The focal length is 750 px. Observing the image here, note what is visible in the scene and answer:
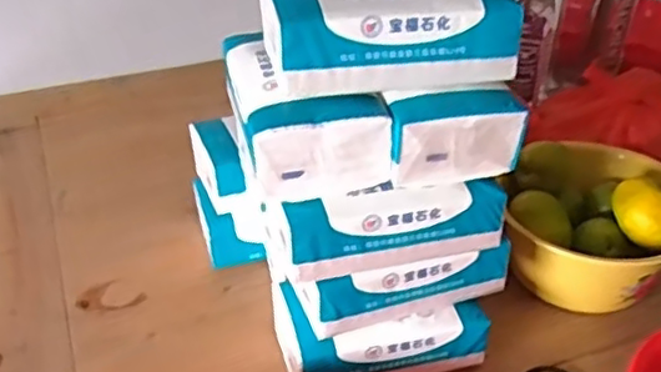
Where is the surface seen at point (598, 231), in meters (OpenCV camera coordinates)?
(0.235, 0.040, 0.643)

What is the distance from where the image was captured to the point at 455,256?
55.2cm

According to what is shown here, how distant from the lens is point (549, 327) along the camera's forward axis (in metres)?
0.643

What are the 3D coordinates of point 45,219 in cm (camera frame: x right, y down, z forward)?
(-29.3, 3.6, 78.3)

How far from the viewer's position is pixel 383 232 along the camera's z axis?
0.504 meters

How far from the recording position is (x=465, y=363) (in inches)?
23.40

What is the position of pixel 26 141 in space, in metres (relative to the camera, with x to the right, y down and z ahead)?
(-0.361, -0.050, 0.916)

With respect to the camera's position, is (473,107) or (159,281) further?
(159,281)

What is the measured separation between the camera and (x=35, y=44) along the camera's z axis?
3.548ft

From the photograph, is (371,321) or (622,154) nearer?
(371,321)

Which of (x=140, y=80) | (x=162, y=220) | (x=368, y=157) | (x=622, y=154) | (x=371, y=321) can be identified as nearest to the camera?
(x=368, y=157)

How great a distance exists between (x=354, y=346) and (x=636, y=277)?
25.3cm

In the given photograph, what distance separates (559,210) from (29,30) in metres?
0.785

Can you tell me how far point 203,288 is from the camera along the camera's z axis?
27.30 inches

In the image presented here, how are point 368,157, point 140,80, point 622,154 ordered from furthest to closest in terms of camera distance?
point 140,80
point 622,154
point 368,157

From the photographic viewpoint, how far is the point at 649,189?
627 millimetres

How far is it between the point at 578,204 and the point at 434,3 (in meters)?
0.322

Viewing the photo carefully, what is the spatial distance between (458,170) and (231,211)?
25.4 cm

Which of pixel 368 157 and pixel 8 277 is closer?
pixel 368 157

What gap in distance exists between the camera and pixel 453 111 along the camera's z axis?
49.7cm

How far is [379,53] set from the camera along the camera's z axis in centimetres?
47.7

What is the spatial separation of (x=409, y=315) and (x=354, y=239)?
0.322 feet

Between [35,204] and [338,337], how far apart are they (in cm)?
41.5
